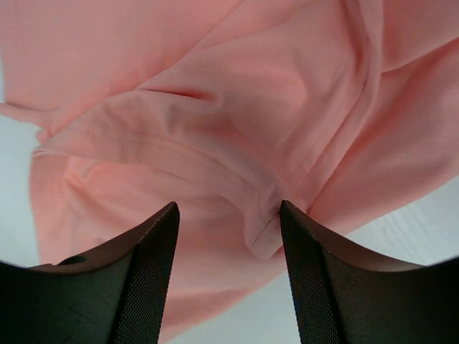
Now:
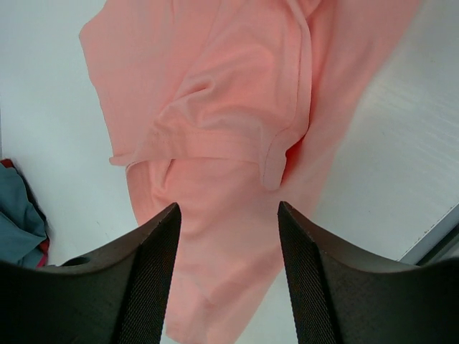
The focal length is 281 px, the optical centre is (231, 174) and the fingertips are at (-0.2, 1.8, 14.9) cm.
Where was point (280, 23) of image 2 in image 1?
[340, 66]
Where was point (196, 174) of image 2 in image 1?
[141, 180]
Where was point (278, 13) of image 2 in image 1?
[344, 53]
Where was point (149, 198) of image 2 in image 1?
[57, 183]
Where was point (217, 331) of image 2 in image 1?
out of view
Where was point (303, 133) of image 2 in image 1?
[309, 204]
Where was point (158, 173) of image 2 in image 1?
[84, 161]
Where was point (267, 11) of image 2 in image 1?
[332, 40]
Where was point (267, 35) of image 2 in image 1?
[317, 71]
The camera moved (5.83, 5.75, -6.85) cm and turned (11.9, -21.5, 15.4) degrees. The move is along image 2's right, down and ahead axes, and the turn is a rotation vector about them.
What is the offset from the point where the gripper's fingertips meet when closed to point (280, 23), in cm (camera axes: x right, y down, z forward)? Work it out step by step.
Same point in image 1: (340, 66)
Lens distortion: small
Corrected for the turn = (340, 66) rotated by (-11.9, 21.5, -15.4) degrees = (439, 69)
Parallax in x = 439 - 280 = 159 px
Pixels from centre = 439 - 231 = 208 px
Depth = (focal length * move right - pixels from centre * move ahead) / parallax = (281 * 5.83 - 208 * (-6.85)) / 159 = (1638.23 - (-1424.8)) / 159 = 3063.03 / 159 = 19.3 cm
Right of the camera = (x - centre x) * depth / focal length = (280 - 231) * 19.3 / 281 = 3.4 cm
Down from the camera = (y - centre y) * depth / focal length = (23 - 174) * 19.3 / 281 = -10.4 cm
Offset = (right, down, depth) - fingertips = (3.4, -10.4, 19.3) - (-0.2, 1.8, 14.9) = (3.6, -12.2, 4.4) cm
Would the fingertips close on that exact spot? no
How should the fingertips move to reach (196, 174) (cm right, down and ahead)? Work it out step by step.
Same point in image 1: (141, 180)
Lens distortion: small
Corrected for the turn = (141, 180) rotated by (-11.9, 21.5, -15.4) degrees = (260, 247)
Parallax in y = 247 - 174 = 73 px
Pixels from centre = 247 - 174 = 73 px
Depth = (focal length * move down - pixels from centre * move ahead) / parallax = (281 * 5.75 - 73 * (-6.85)) / 73 = (1615.75 - (-500.05)) / 73 = 2115.8 / 73 = 29.0 cm
Right of the camera = (x - centre x) * depth / focal length = (196 - 231) * 29.0 / 281 = -3.6 cm
Down from the camera = (y - centre y) * depth / focal length = (174 - 174) * 29.0 / 281 = 0.0 cm
Offset = (right, down, depth) - fingertips = (-3.6, 0.0, 29.0) - (-0.2, 1.8, 14.9) = (-3.4, -1.8, 14.1) cm
Would the fingertips close on that exact spot? no
